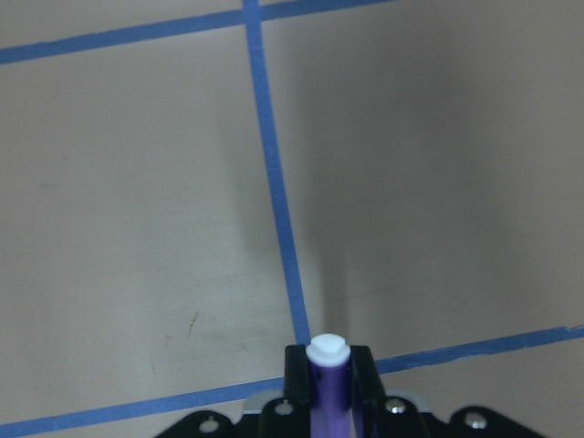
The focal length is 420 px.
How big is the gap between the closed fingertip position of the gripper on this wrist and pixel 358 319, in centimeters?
12.6

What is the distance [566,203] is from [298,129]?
18.6cm

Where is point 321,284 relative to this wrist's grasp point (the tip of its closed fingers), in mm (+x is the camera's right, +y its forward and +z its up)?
(6, 121, 15)

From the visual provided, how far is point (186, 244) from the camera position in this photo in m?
0.279

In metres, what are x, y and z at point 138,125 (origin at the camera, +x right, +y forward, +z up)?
(-0.101, 0.275, 0.062)

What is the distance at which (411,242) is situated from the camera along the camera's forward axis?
0.925 feet

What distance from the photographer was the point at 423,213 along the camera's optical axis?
0.281m

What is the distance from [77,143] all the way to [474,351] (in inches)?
11.71

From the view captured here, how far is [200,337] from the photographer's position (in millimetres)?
281

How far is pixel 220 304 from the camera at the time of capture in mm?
280

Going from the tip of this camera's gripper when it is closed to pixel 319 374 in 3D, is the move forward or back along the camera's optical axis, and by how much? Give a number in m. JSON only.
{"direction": "back", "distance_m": 0.022}

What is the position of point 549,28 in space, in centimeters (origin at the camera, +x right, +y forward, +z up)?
(16.9, 27.9, 12.7)

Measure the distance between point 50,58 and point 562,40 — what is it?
0.336 m

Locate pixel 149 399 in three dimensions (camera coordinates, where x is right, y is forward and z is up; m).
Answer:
(-0.097, 0.281, -0.119)

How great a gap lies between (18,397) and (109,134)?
184 millimetres

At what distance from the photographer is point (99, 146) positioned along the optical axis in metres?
0.275

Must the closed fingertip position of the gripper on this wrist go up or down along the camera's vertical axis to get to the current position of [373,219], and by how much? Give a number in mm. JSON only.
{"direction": "up", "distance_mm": 58}

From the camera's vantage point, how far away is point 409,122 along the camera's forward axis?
27.9 centimetres

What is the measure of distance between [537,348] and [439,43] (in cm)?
21.5

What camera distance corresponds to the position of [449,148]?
11.03 inches

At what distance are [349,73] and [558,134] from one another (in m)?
0.146

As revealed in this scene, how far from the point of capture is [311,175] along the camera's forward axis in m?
0.279
